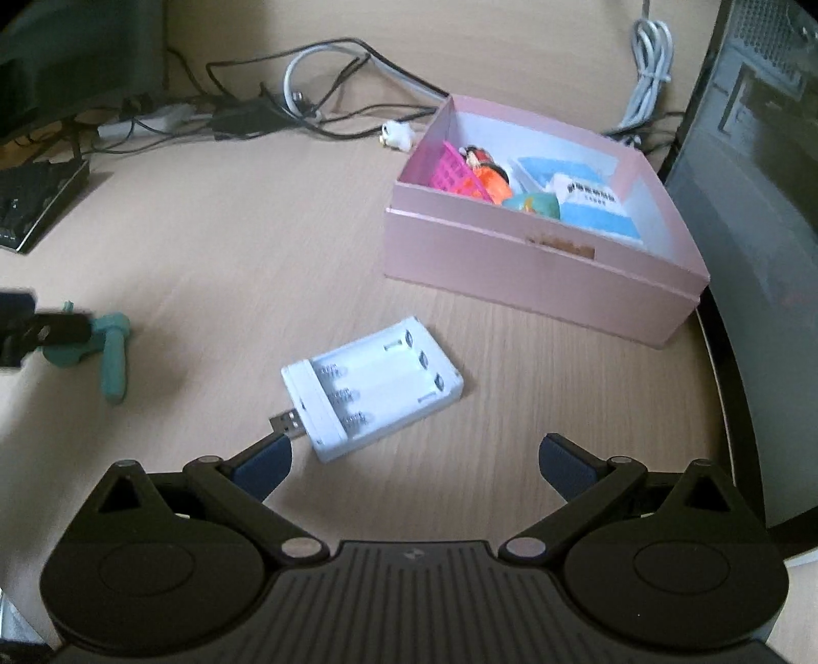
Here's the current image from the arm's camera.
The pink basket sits 0.227 meters from the camera.
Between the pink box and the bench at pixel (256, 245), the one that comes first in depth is the pink box.
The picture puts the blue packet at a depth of 0.246 meters.
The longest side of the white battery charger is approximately 0.090 meters.
